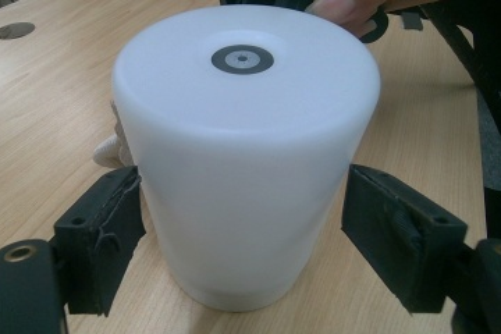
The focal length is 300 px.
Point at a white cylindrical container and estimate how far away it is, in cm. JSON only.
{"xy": [247, 80], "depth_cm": 7.2}
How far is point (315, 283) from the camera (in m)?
0.17
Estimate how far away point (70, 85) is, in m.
0.30
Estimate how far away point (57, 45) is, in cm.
35.8
